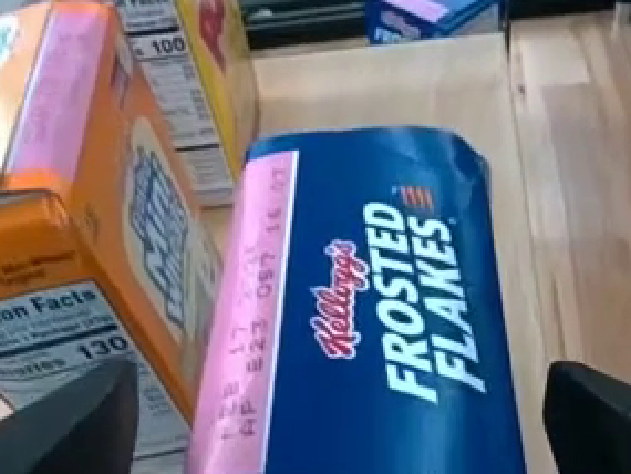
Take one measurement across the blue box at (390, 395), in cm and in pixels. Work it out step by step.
Actual size ~ 3.9 cm
Edge pixels: (200, 395), (514, 395)
Size in the image = 514 - 200 = 314 px
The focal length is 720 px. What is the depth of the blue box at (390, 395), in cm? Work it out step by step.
Depth = focal length * actual size / size in the image = 720 * 3.9 / 314 = 8.9 cm
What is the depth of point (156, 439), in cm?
18.3
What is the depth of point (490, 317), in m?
0.093
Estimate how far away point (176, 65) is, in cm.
23.7
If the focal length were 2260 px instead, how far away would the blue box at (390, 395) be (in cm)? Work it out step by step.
Depth = focal length * actual size / size in the image = 2260 * 3.9 / 314 = 28.1 cm
